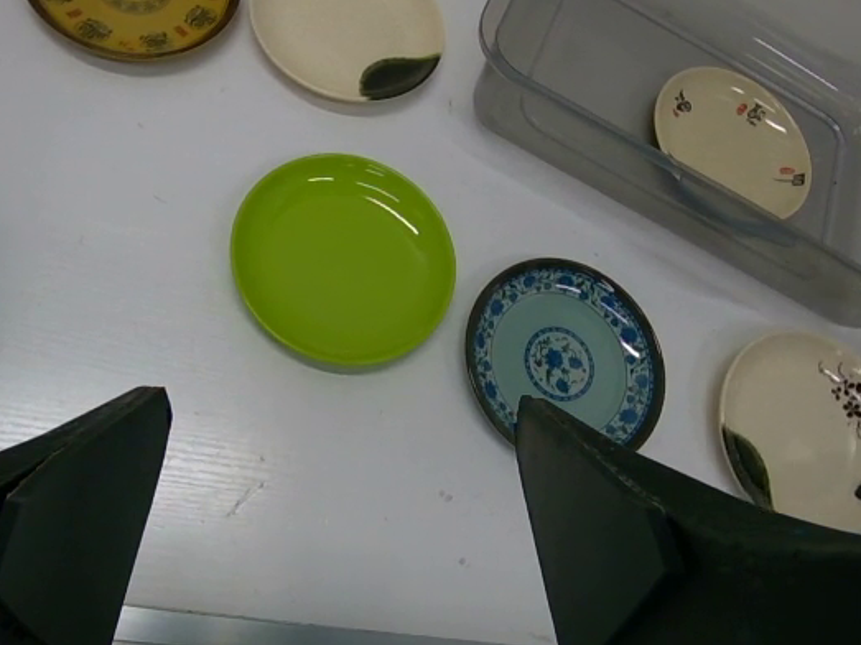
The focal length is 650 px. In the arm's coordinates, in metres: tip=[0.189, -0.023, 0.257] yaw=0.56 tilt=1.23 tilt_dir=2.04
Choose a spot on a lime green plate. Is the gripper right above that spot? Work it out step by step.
Lime green plate: pixel (343, 259)
Where the gripper would land: (248, 501)
Gap right in the picture ≈ 0.051 m
Gap up in the picture ≈ 0.159 m
Picture right, in the arm's axes = (cos(yaw), sin(yaw)) = (cos(0.56), sin(0.56)) = (0.847, 0.531)
Picture up, in the arm's axes = (-sin(yaw), cos(yaw)) = (-0.531, 0.847)
Move = gap right × picture right + gap up × picture up = 0.051 × (0.847, 0.531) + 0.159 × (-0.531, 0.847) = (-0.041, 0.162) m
Goal = tip + move = (0.189, -0.023) + (-0.041, 0.162) = (0.148, 0.139) m
Length of the move = √((-0.041)² + 0.162²) = 0.167 m
Lined up (within 0.02 m)? 0.167 ≥ 0.02, so no
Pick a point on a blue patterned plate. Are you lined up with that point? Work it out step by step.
Blue patterned plate: pixel (563, 351)
Where the gripper would land: (248, 501)
Gap right in the picture ≈ 0.211 m
Gap up in the picture ≈ 0.107 m
Picture right, in the arm's axes = (cos(yaw), sin(yaw)) = (cos(0.56), sin(0.56)) = (0.847, 0.531)
Picture up, in the arm's axes = (-sin(yaw), cos(yaw)) = (-0.531, 0.847)
Move = gap right × picture right + gap up × picture up = 0.211 × (0.847, 0.531) + 0.107 × (-0.531, 0.847) = (0.122, 0.203) m
Goal = tip + move = (0.189, -0.023) + (0.122, 0.203) = (0.311, 0.180) m
Length of the move = √(0.122² + 0.203²) = 0.237 m
Lined up (within 0.02 m)? 0.237 ≥ 0.02, so no
